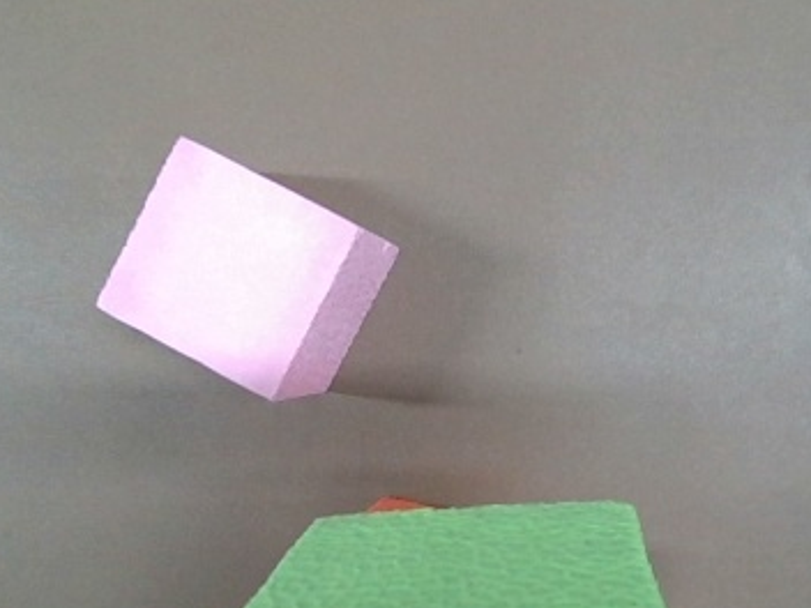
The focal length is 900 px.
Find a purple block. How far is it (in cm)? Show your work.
Pixel: (236, 270)
Opposite edges: (201, 362), (289, 192)
Span in pixels = sqrt((289 - 201)^2 + (362 - 192)^2) = 191 px
True span ≈ 5.7 cm
Distance = focal length * true span / span in pixels = 900 * 5.7 / 191 = 26.9 cm
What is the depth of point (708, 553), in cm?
32.0
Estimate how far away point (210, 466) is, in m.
0.33
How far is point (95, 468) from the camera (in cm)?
33.5
